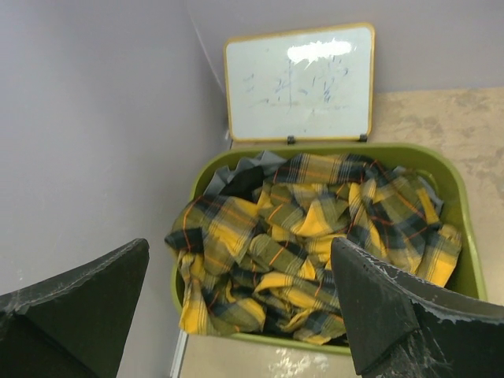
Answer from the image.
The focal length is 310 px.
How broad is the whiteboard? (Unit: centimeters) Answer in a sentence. It measures about 20.8cm.
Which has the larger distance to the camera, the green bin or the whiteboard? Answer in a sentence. The whiteboard is farther.
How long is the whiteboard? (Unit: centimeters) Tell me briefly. 29.8cm end to end.
